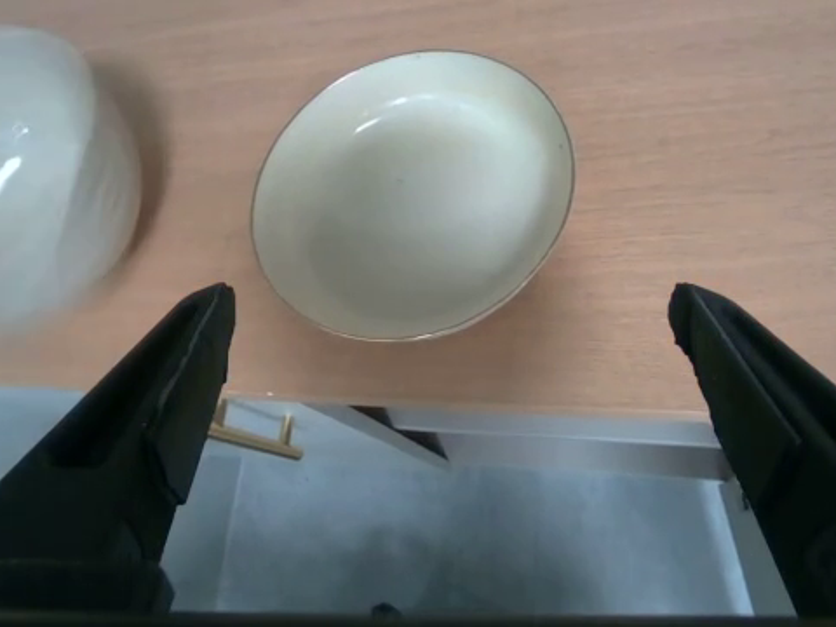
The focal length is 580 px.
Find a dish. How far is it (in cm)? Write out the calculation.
Location: (415, 192)
Endpoints: (253, 195), (572, 195)
Apparent size = 572 − 253 = 319 px
Physical size ≈ 14.2 cm
Distance from the camera = focal length × physical size / apparent size = 580 × 14.2 / 319 = 25.8 cm
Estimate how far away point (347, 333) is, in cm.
22.6
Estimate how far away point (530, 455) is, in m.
0.819
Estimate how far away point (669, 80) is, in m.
0.259
